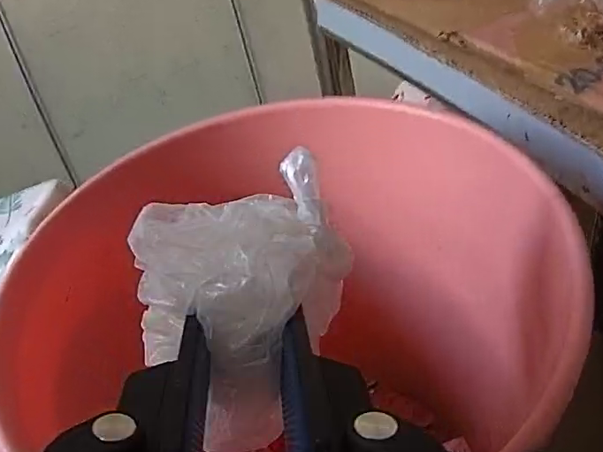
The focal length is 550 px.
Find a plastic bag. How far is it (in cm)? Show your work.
Pixel: (241, 264)
Opposite edges: (144, 349), (347, 272)
Size in pixels = sqrt((347 - 144)^2 + (349 - 272)^2) = 217 px
Real size ≈ 5.2 cm
Distance from the camera = focal length * real size / size in pixels = 550 * 5.2 / 217 = 13.2 cm
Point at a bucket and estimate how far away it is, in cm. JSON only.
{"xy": [468, 292], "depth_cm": 25.6}
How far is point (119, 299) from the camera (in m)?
0.261
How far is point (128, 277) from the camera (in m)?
0.265
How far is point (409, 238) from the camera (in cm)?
27.8
